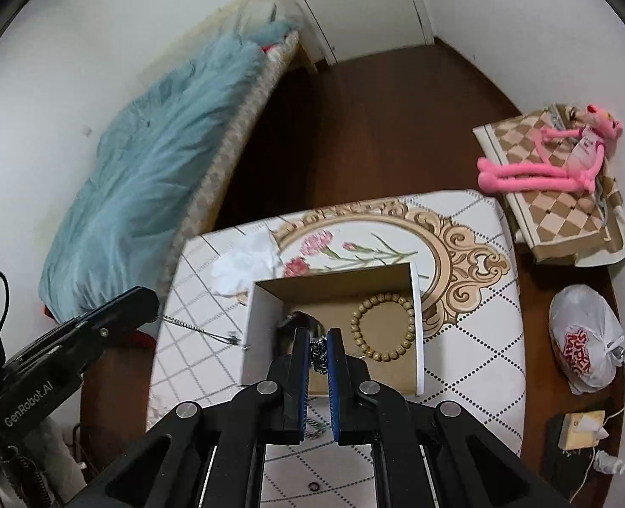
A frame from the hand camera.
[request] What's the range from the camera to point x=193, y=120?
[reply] 63.0 cm.
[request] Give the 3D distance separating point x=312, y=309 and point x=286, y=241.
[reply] 12.3 cm.
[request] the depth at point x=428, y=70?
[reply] 128.5 cm.
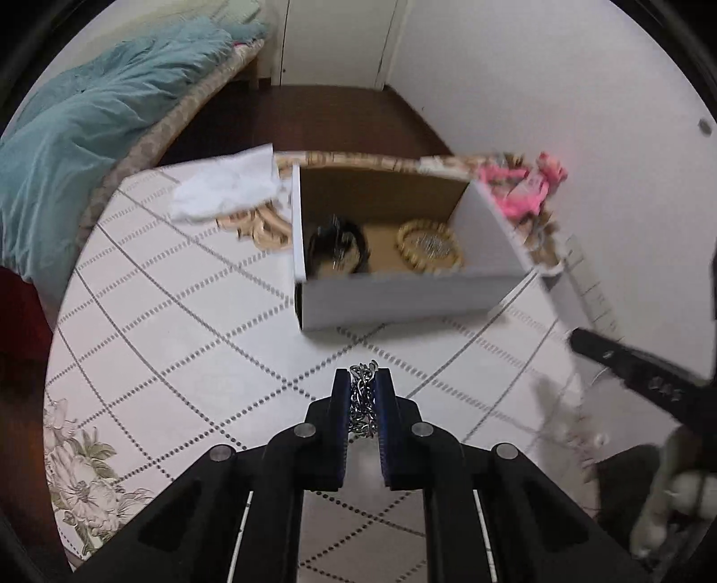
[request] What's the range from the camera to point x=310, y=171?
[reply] 21.2 cm.
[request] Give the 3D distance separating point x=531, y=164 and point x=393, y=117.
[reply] 117.1 cm.
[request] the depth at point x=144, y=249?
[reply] 21.7 cm.
